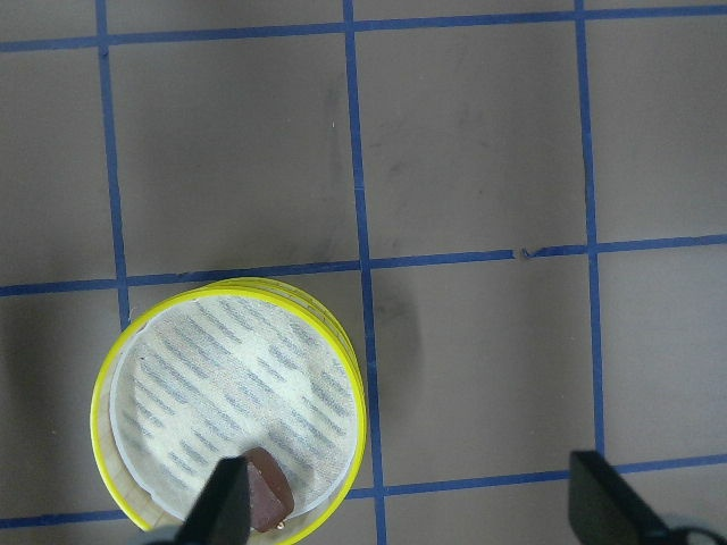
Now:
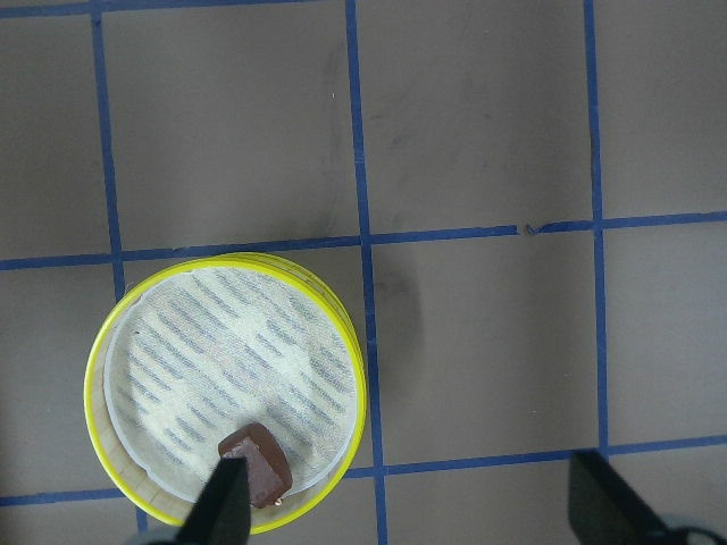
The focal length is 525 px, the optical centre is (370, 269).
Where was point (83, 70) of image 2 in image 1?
[90, 101]
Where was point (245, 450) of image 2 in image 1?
[248, 475]
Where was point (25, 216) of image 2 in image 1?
[33, 242]
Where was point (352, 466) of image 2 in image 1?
[353, 487]
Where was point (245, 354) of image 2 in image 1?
[248, 379]
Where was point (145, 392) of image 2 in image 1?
[149, 417]
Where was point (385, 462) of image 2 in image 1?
[385, 483]
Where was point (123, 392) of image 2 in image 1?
[128, 417]
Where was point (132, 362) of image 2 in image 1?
[137, 387]
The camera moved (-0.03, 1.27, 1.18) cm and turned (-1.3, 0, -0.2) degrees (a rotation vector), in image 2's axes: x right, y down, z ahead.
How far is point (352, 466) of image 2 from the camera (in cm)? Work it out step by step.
Match in image 1: (353, 487)
Lens distortion: small
Without the rotation = (353, 487) rotated by (1.3, 0, 0.2) degrees = (352, 473)
Shift in y = 473 - 466 = 7 px, too small to triangulate
Depth ≈ 54.1 cm
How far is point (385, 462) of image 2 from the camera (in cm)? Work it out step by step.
Match in image 1: (385, 483)
Lens distortion: small
Without the rotation = (385, 483) rotated by (1.3, 0, 0.2) degrees = (384, 469)
Shift in y = 469 - 462 = 7 px, too small to triangulate
Depth ≈ 54.2 cm
